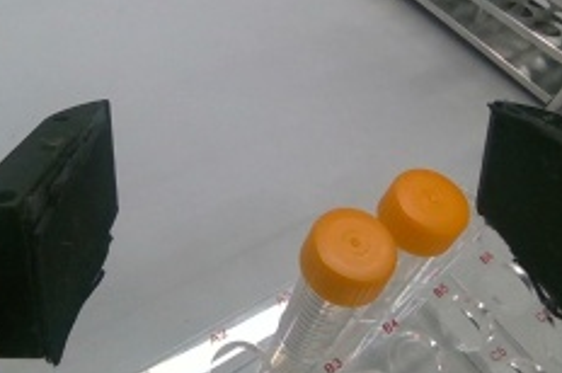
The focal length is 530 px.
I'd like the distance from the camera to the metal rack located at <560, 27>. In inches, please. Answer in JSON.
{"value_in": 13.4}
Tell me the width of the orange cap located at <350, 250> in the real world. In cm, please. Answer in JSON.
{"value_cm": 2.0}
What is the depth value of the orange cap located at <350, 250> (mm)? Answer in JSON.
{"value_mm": 120}
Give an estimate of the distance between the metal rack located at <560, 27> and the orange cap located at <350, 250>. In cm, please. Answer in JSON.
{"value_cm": 30.0}
